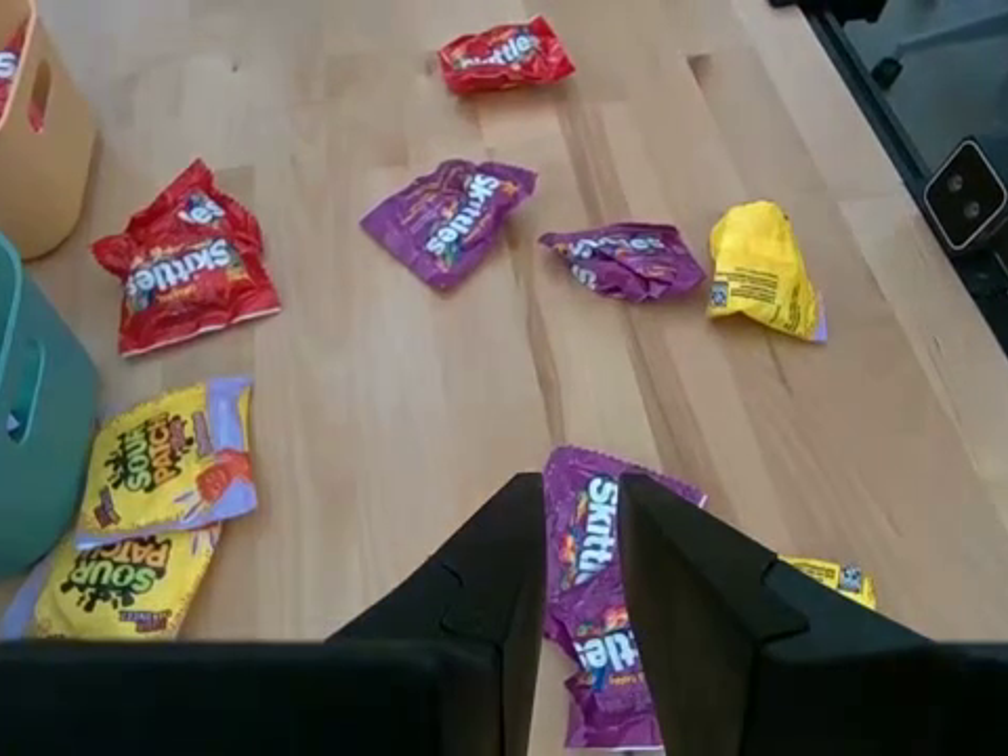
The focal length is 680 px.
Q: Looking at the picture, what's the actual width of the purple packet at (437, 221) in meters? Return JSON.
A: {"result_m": 0.075}
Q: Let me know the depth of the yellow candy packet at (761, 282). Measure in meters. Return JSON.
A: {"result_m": 0.333}
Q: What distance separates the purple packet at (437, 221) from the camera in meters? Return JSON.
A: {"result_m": 0.375}
